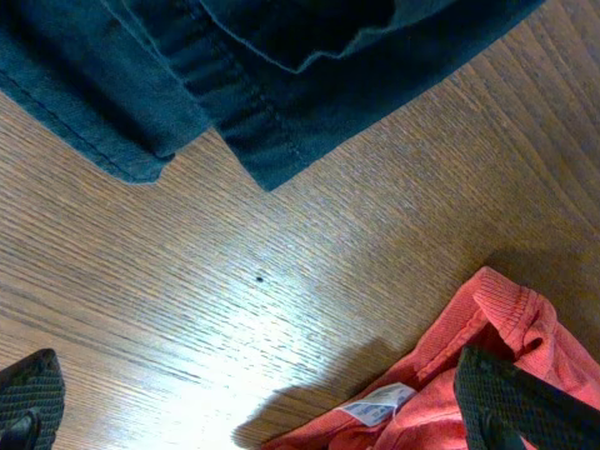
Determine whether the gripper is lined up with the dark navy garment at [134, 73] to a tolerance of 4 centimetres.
no

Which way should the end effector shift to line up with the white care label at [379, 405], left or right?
Right.

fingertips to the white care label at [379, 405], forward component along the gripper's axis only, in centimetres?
Something like 6.7 centimetres.

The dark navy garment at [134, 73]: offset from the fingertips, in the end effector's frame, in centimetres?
Move the gripper 2.7 centimetres to the left, 6.3 centimetres up and 2.4 centimetres forward.

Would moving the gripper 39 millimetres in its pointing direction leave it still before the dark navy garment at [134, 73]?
no

